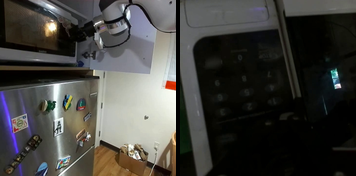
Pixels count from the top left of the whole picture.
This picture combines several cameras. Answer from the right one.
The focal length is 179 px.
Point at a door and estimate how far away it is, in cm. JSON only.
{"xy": [322, 48], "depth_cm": 17.5}
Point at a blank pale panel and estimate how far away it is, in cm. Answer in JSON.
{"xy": [226, 13], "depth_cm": 16.8}
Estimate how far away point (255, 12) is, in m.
0.17
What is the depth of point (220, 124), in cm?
15.2
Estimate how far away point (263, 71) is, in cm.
16.8
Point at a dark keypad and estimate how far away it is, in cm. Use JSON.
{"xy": [241, 71], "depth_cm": 16.3}
